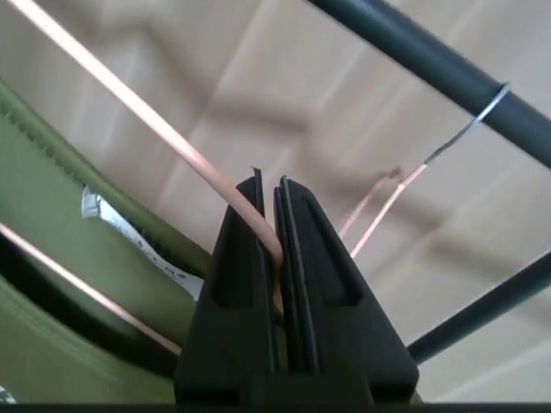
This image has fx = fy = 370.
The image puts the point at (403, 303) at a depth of 0.64 m.
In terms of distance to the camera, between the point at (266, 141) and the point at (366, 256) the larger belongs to the point at (366, 256).
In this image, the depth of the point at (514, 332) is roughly 0.69 m.
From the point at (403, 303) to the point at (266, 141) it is 0.38 m.
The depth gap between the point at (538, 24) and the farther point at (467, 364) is 0.41 m.
